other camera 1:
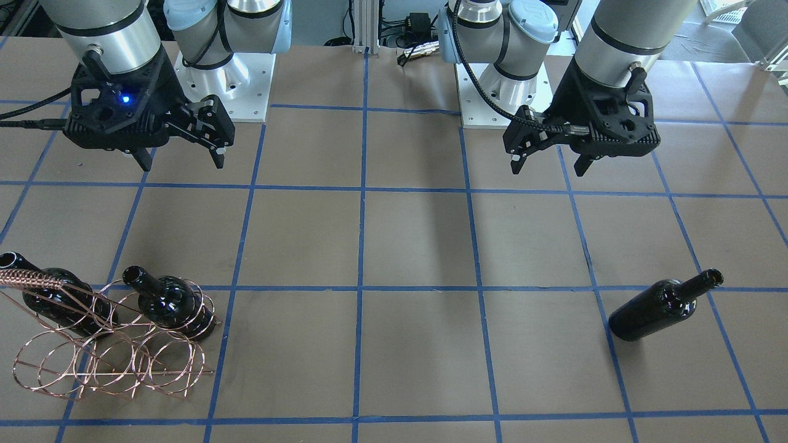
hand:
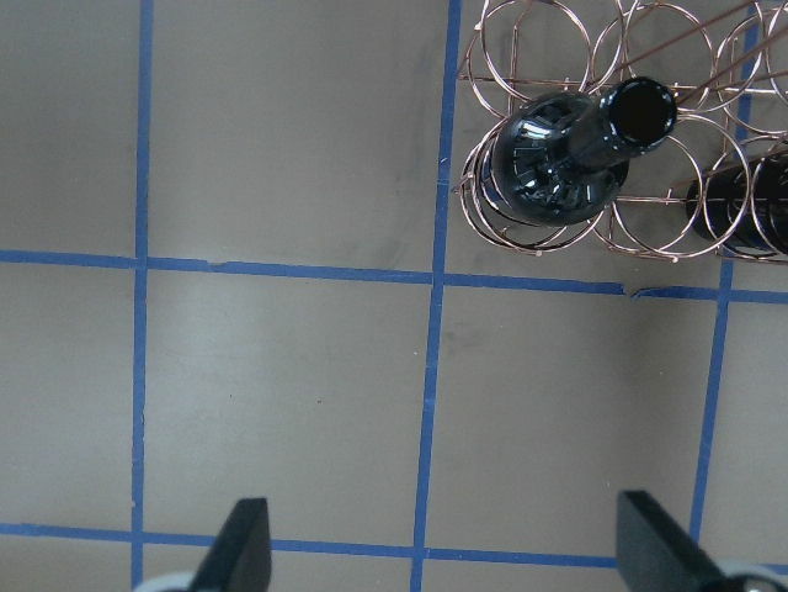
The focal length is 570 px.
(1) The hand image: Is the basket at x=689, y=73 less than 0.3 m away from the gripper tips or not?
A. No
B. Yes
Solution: A
